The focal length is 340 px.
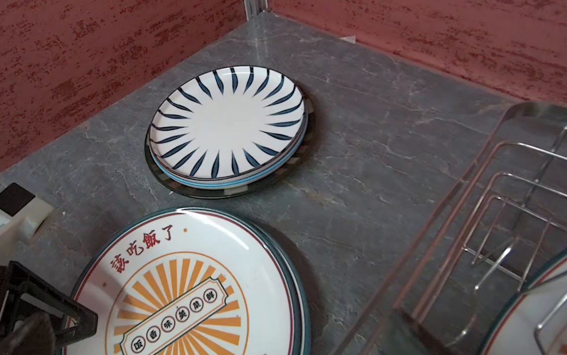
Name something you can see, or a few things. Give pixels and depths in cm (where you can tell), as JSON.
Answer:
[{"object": "dish rack", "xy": [521, 180]}, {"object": "orange sunburst", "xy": [183, 318], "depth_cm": 30.2}]

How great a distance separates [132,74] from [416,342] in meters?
0.625

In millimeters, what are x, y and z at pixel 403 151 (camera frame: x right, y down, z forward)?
(130, -30, 425)

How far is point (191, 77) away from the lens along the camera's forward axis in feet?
1.831

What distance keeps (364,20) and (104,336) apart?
0.544 metres

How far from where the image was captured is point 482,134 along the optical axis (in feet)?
1.420

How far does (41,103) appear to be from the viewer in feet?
1.618

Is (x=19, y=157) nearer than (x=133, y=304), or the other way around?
(x=133, y=304)

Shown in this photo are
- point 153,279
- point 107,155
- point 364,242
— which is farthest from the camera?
point 107,155

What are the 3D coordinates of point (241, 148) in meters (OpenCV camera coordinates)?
(-0.052, -0.033, 0.406)

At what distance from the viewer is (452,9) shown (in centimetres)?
47.0

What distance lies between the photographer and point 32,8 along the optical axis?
418 mm

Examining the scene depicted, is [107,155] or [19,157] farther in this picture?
[19,157]

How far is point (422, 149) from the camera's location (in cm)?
42.5

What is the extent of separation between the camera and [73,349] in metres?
0.273

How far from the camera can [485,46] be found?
1.554ft

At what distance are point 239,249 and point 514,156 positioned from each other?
0.300 metres

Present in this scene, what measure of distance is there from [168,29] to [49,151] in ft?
0.978
